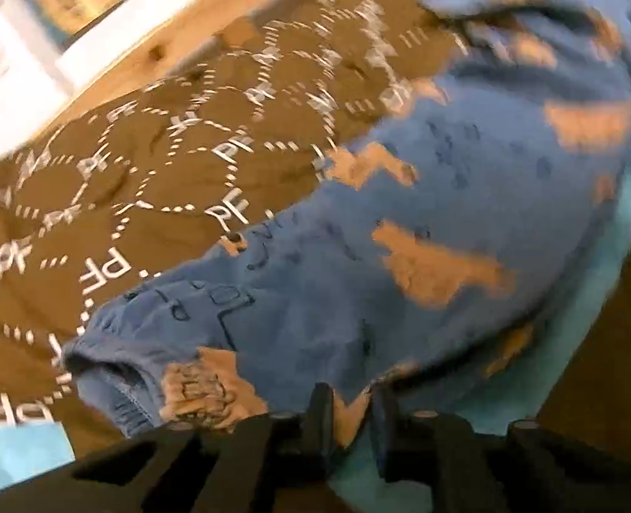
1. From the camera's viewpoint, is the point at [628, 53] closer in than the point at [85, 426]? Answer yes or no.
no
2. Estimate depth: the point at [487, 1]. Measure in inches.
15.1
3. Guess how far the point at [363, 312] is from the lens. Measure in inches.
9.1
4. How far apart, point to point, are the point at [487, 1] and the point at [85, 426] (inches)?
18.5
